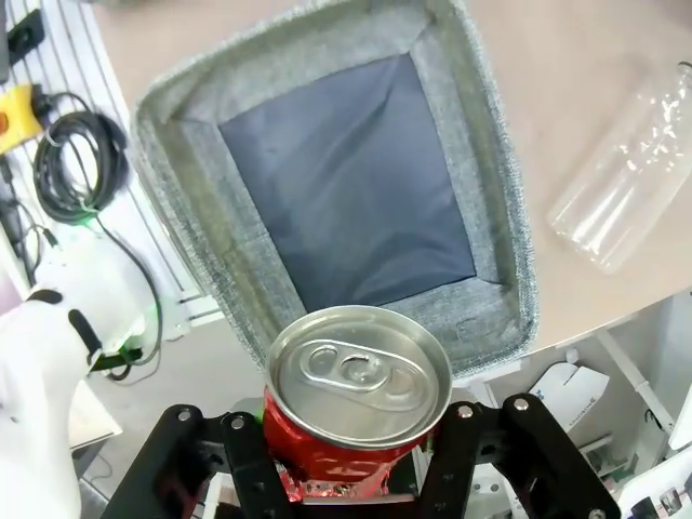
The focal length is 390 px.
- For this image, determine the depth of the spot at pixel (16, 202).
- Approx. 0.441 metres.
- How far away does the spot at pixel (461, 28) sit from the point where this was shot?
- Approx. 0.195 metres.
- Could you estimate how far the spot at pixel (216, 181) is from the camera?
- Approx. 0.303 metres.
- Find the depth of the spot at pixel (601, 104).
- Approx. 0.275 metres.
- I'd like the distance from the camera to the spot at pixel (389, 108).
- Approx. 0.282 metres.
